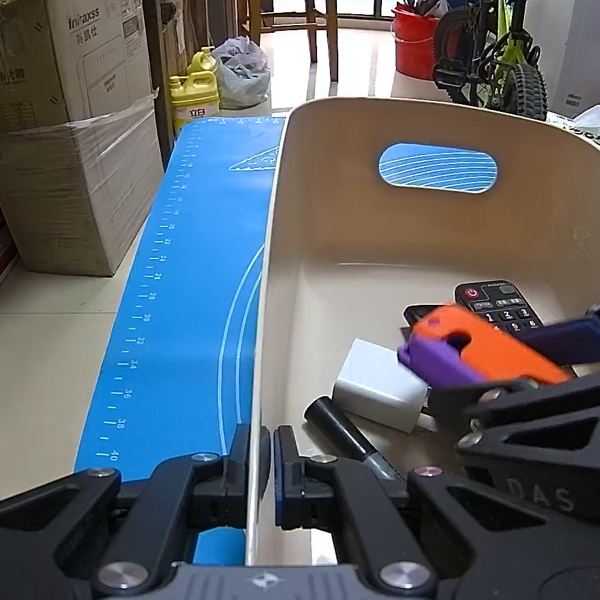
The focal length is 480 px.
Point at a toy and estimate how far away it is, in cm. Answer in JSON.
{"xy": [478, 350], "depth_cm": 17.4}
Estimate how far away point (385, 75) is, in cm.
196.8
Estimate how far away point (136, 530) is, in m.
0.069
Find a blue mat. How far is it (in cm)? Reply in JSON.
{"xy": [187, 285], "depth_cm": 32.7}
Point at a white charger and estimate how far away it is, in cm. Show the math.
Position in the image: (379, 384)
Edges: (371, 420), (395, 350)
Size in pixels = √((395 - 371)² + (420 - 350)²) = 74 px
Actual size ≈ 3.9 cm
Depth = focal length · actual size / size in pixels = 480 · 3.9 / 74 = 25.3 cm
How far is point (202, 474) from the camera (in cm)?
10.4
